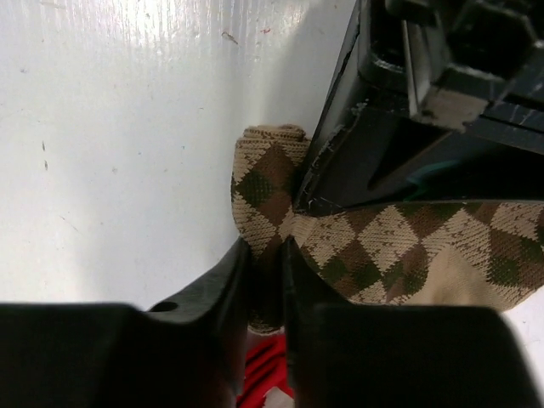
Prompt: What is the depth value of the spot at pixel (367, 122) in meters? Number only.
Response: 0.09

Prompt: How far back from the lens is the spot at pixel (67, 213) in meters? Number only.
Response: 0.15

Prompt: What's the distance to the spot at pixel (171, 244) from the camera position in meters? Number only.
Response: 0.16

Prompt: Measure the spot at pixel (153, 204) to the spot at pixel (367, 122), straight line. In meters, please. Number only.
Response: 0.10

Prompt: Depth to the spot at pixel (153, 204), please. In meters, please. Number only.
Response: 0.15

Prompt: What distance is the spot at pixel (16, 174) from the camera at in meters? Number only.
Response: 0.14

